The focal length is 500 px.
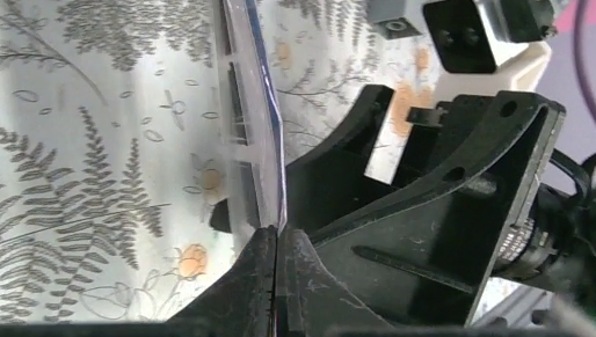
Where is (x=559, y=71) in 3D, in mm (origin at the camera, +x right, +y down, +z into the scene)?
(386, -144, 741)

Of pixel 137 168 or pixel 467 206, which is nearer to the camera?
pixel 467 206

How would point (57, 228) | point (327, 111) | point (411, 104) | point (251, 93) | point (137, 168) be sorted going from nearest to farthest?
point (251, 93)
point (57, 228)
point (137, 168)
point (327, 111)
point (411, 104)

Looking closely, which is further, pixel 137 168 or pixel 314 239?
pixel 137 168

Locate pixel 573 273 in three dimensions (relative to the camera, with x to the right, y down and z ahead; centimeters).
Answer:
(14.0, 5.4, 25.3)

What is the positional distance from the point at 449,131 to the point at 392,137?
6.95 inches

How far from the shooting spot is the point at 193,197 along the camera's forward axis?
25.6cm

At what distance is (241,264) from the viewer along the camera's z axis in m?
0.107

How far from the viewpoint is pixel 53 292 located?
0.664 ft

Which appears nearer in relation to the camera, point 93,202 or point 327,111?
point 93,202

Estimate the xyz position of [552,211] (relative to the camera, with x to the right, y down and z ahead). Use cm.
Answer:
(12.4, 2.1, 24.4)

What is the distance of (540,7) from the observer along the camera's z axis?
0.750ft

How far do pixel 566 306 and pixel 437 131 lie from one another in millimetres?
119

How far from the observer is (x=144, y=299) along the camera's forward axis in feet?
0.773

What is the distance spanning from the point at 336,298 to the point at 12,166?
0.156m

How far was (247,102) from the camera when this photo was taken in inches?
5.79

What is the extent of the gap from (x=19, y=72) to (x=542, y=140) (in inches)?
7.86

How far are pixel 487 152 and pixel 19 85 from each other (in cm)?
17.9

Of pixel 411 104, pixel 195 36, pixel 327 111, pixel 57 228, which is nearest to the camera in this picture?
pixel 57 228

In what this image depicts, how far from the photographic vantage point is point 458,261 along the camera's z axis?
0.190 metres

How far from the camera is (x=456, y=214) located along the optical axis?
0.191 m

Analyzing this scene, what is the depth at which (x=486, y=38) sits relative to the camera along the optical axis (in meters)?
0.234

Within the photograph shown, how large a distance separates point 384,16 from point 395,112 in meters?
0.081
